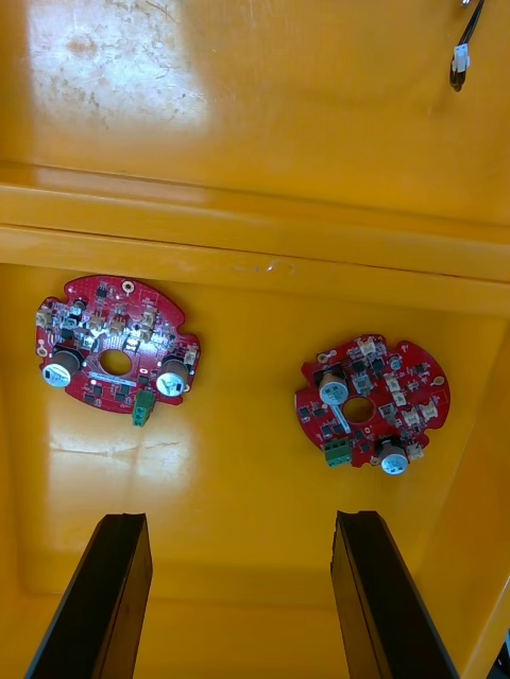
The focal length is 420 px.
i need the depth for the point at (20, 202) It's 15.6 cm away.
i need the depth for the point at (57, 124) It's 20.5 cm away.
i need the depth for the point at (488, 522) It's 25.1 cm away.
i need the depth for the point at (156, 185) It's 21.0 cm away.
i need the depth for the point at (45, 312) It's 22.5 cm away.
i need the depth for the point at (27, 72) It's 19.7 cm away.
